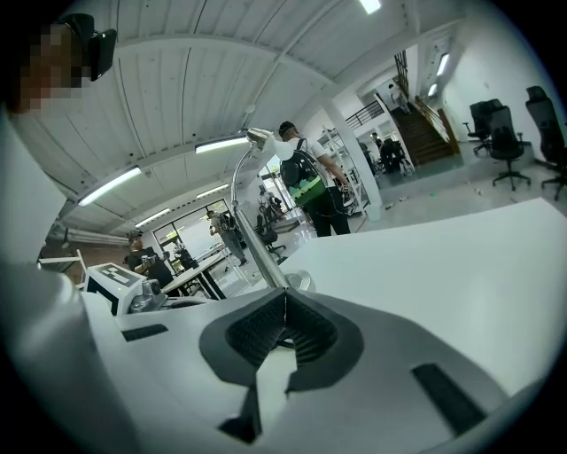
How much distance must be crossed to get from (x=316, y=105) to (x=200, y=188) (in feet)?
12.472

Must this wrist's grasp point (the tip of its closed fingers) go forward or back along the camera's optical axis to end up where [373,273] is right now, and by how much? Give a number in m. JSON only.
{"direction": "forward", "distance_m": 0.121}

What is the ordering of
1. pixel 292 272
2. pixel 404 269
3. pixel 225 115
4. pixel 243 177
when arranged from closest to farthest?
pixel 404 269 < pixel 292 272 < pixel 225 115 < pixel 243 177

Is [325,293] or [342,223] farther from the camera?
[342,223]

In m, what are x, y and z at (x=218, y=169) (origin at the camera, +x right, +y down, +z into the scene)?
(-1.921, -1.549, 3.494)

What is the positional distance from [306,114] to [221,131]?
1.949 m

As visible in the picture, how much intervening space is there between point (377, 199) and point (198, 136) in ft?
12.277

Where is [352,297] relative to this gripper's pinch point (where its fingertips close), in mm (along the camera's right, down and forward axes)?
(128, 80, 100)

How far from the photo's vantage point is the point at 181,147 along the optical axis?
6.130 ft

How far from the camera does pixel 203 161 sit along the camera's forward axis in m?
2.752

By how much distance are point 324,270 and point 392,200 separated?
116.74 inches

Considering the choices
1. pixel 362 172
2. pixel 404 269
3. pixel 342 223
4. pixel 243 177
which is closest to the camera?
pixel 404 269

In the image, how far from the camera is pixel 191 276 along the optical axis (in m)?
1.330

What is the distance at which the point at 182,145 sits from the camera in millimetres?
1875

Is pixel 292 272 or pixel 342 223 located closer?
pixel 292 272

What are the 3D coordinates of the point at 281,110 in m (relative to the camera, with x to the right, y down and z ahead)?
(-0.073, -2.407, 2.353)

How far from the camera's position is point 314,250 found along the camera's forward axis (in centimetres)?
46.6

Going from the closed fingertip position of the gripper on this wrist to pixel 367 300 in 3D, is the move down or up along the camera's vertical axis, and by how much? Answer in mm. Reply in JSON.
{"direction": "down", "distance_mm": 75}

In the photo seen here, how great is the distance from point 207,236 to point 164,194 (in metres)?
1.910

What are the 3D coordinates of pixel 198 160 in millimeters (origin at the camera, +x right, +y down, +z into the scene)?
(-1961, -1445, 2584)

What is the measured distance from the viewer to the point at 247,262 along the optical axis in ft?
10.167

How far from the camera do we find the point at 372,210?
2047 mm

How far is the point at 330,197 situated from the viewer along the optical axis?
111.8 centimetres

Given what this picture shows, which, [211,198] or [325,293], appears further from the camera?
[211,198]

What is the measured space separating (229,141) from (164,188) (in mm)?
2248

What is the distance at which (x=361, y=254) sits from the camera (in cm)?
30.3

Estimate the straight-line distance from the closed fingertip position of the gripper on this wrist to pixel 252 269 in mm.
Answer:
2752
